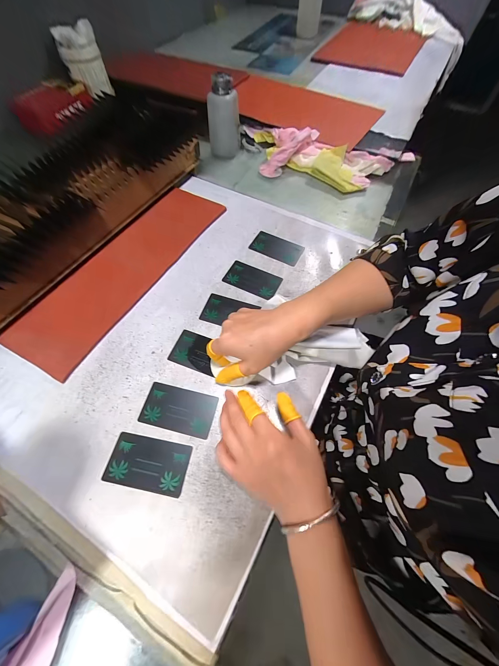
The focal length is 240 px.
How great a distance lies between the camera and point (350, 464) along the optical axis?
32.1 cm

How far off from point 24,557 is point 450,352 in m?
0.43

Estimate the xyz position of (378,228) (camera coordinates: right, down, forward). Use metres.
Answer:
(0.238, -0.193, 0.446)

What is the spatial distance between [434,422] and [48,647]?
1.153 feet

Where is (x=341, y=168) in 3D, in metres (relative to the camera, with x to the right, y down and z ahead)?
(0.195, -0.349, 0.514)

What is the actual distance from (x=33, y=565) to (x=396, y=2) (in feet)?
4.93

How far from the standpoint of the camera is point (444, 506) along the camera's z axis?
0.14 meters

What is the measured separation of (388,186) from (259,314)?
1.510 ft

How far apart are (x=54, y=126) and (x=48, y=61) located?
0.688ft

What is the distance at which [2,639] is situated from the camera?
0.18 m

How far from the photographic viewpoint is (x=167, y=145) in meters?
0.83

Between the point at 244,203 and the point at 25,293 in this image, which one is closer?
the point at 25,293

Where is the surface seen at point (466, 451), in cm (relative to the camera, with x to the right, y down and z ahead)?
(11.4, 6.2, 12.7)

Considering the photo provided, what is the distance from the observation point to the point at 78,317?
0.36m

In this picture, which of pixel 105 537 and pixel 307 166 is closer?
pixel 105 537

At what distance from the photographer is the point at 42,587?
0.23 m

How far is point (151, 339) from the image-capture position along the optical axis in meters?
0.33

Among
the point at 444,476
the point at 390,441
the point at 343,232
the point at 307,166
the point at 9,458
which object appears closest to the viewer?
the point at 444,476

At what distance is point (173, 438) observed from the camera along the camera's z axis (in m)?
0.28

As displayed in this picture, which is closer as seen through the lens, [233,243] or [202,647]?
[202,647]

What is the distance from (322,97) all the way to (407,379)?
0.89 metres

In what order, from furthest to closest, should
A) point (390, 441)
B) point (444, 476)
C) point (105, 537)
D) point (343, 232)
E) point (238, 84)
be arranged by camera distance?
1. point (238, 84)
2. point (343, 232)
3. point (105, 537)
4. point (390, 441)
5. point (444, 476)

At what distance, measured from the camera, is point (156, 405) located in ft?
0.96
